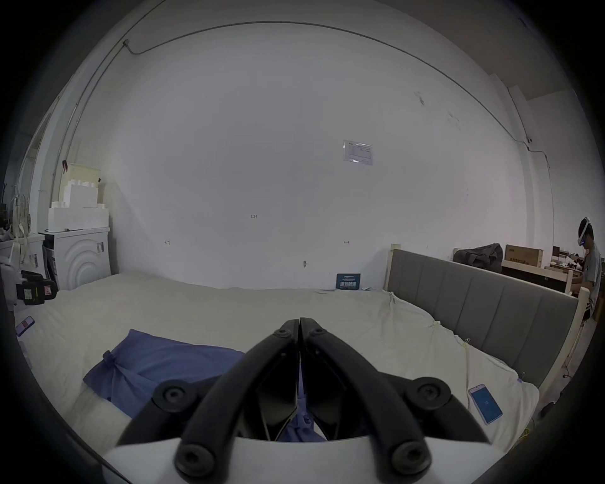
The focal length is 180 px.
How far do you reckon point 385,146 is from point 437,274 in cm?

98.0

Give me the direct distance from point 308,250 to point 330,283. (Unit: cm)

27.2

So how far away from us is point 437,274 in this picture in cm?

67.7

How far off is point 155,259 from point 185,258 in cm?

28.4

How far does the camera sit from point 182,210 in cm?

101.7

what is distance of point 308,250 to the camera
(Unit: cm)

113.7

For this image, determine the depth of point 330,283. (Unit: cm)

117.4

